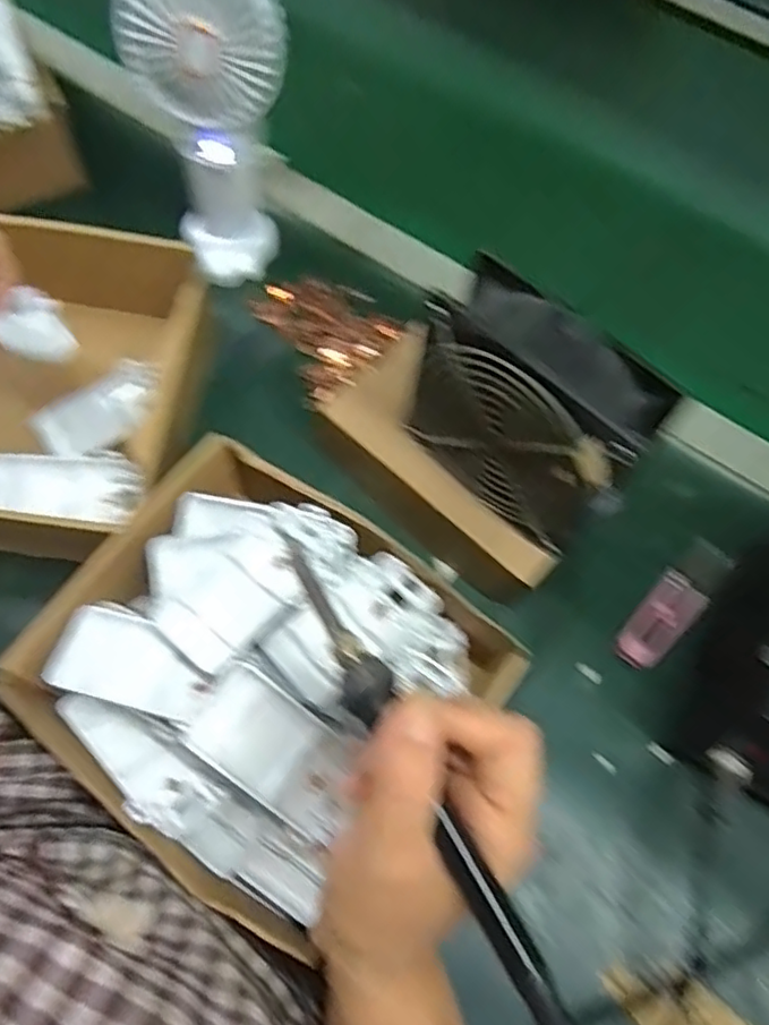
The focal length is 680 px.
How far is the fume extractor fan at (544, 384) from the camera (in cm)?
34.7
